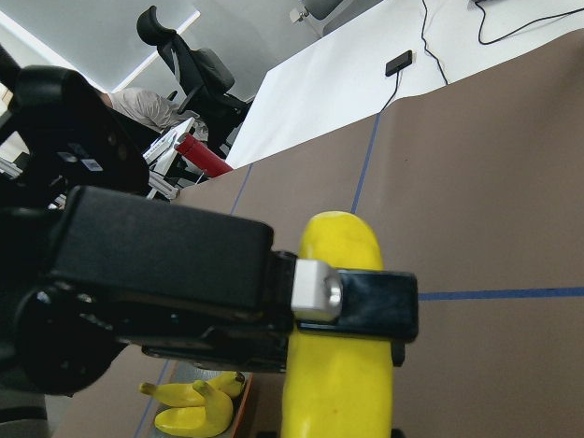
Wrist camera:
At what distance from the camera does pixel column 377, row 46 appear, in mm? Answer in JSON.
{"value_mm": 1238}
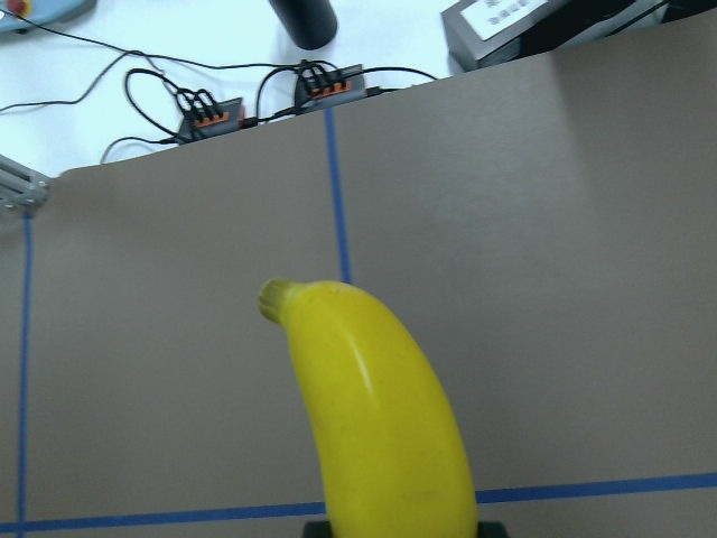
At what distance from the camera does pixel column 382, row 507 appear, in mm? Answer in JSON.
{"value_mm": 129}
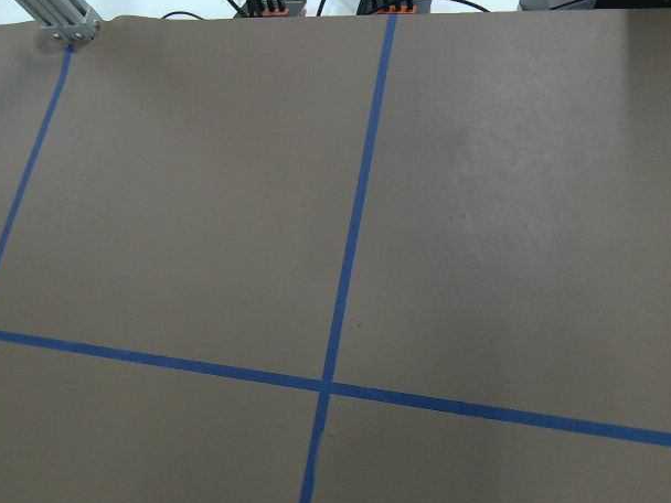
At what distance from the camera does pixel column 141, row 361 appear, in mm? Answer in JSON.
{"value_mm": 492}
